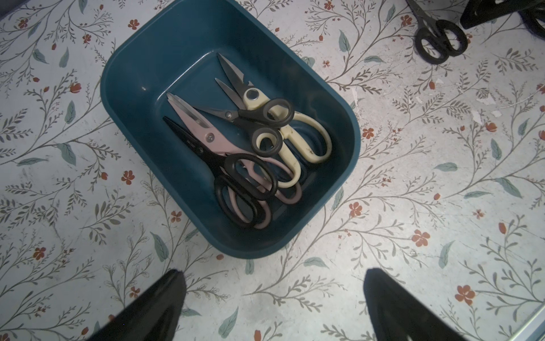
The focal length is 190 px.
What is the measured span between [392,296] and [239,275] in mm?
172

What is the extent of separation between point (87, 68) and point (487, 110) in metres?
0.528

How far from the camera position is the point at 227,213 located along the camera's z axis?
0.212 m

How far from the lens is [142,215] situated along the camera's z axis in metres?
0.228

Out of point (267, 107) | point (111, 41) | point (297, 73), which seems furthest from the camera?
point (111, 41)

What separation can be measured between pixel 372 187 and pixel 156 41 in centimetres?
28.7

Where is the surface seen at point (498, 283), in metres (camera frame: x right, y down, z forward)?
(0.234, 0.110, 0.197)

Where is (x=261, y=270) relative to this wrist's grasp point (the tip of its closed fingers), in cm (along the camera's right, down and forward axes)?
(-1.3, 5.3, 11.6)

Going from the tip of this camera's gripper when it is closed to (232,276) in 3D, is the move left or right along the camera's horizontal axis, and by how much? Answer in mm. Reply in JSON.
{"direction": "left", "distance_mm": 44}

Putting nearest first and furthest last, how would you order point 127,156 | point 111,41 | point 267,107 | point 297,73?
point 297,73 → point 267,107 → point 127,156 → point 111,41

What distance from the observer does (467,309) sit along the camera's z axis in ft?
0.637

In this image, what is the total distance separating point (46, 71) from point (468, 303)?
588mm

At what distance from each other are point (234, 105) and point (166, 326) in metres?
0.214

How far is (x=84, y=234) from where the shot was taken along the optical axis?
228mm

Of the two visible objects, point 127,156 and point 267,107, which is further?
point 127,156

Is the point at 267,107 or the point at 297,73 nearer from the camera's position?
the point at 297,73

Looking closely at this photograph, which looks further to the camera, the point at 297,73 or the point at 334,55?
the point at 334,55

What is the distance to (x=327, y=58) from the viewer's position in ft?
0.834

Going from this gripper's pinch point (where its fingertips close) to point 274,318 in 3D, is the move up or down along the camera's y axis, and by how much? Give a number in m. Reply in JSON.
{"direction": "down", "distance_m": 0.097}

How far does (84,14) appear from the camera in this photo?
0.286m

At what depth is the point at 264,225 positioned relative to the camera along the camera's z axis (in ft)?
0.683

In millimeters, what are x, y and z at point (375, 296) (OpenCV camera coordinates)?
(47, 53, 86)

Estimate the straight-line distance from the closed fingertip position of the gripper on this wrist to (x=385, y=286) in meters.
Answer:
0.050

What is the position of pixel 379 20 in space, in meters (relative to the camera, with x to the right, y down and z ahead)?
(0.147, -0.192, 0.261)

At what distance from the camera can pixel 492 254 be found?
0.202 m

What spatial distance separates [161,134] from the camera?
0.239 meters

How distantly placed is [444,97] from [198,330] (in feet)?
1.255
